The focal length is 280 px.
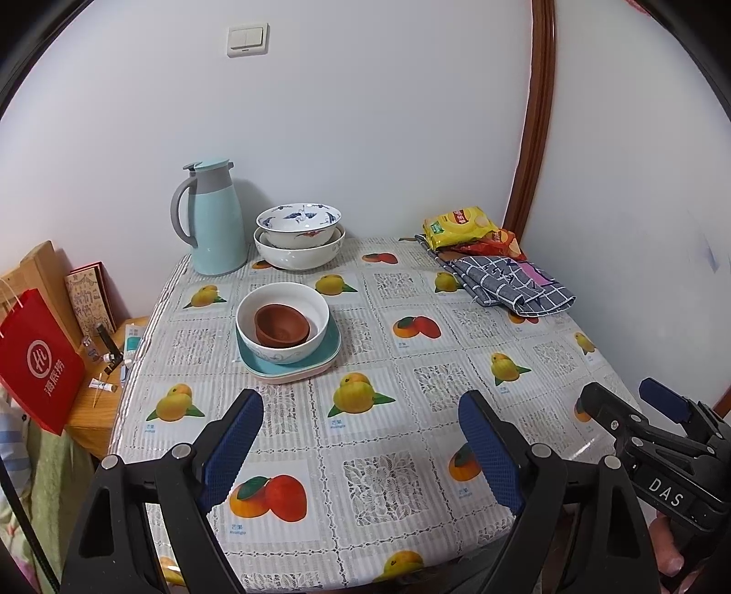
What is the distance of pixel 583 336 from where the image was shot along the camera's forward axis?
467 millimetres

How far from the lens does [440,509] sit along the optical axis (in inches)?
9.46

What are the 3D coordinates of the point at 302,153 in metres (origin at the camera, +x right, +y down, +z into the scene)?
(-0.136, -0.382, 0.562)

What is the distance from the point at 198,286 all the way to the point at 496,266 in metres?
0.642

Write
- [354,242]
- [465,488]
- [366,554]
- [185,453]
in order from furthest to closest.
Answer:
[354,242], [465,488], [366,554], [185,453]

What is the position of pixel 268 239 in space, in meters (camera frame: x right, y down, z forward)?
(-0.186, -0.158, 0.529)

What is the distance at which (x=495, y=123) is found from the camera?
0.596 meters

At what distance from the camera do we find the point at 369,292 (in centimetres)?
52.7

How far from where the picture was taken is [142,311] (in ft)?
2.174

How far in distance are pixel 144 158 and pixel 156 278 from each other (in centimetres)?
33.5

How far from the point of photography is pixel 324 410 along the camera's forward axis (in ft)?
1.085

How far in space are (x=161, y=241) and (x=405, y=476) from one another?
0.743m

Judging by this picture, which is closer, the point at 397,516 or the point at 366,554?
the point at 366,554

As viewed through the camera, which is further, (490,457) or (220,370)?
(220,370)

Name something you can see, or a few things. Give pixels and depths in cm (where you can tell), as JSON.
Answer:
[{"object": "small brown clay bowl", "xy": [281, 325], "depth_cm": 36.4}, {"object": "light blue thermos jug", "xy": [215, 220], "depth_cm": 47.1}, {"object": "pinkish plate", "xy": [293, 378], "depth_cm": 34.7}, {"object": "larger white bowl", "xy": [299, 256], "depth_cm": 50.6}, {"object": "red paper bag", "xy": [39, 361]}, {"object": "teal plate", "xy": [329, 350], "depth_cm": 37.0}]

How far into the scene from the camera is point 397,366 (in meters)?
0.395

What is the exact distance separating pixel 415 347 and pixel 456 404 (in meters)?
0.115

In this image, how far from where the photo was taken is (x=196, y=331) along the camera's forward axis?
1.334 ft
